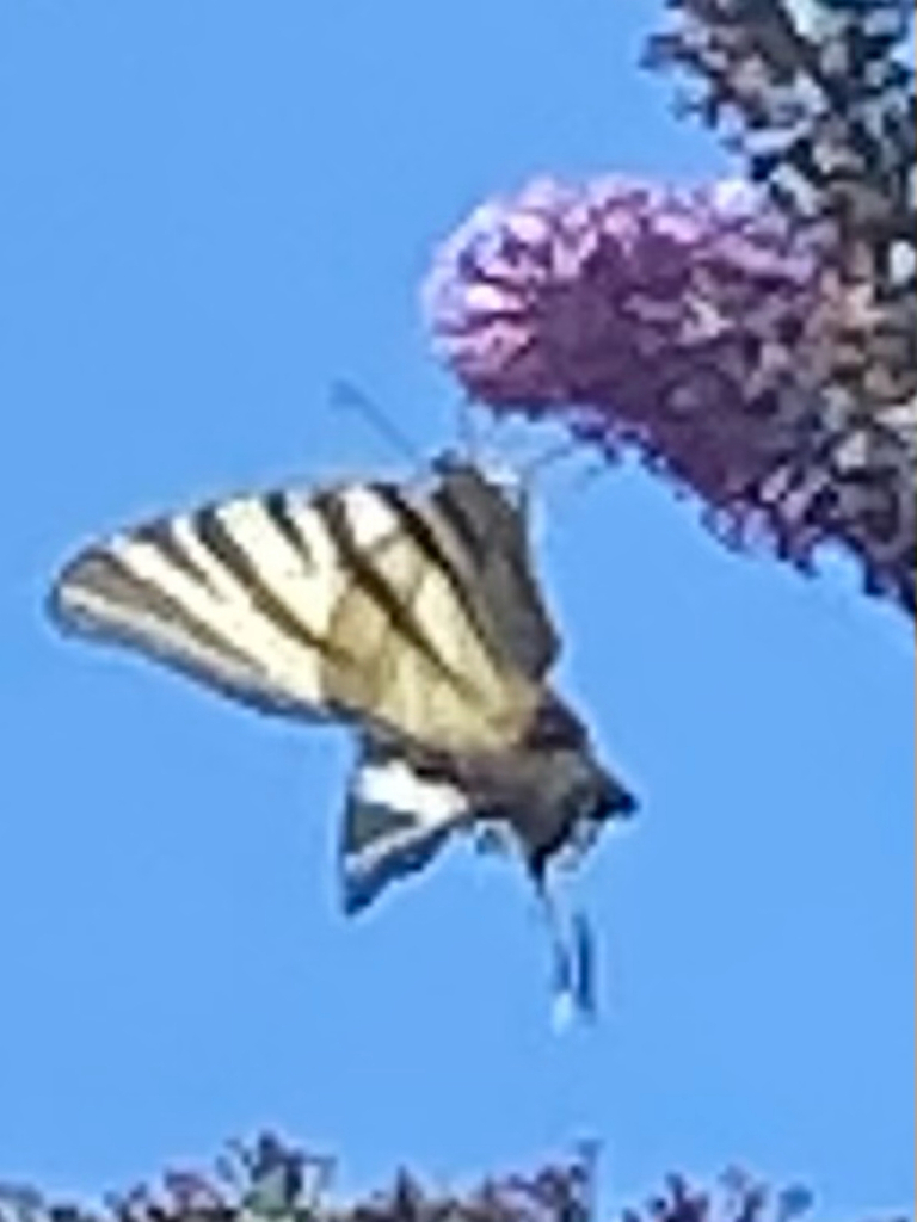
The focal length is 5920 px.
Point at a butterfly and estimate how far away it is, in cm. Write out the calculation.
Position in the image: (373, 650)
Opposite edges: (148, 523), (632, 807)
Span in the image = √((632 − 148)² + (807 − 523)²) = 561 px
Real span ≈ 4.5 cm
Distance = focal length × real span ÷ span in the image = 5920 × 4.5 ÷ 561 = 47.5 cm
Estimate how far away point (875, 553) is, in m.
0.48
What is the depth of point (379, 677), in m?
0.47
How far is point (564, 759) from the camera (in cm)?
47.3
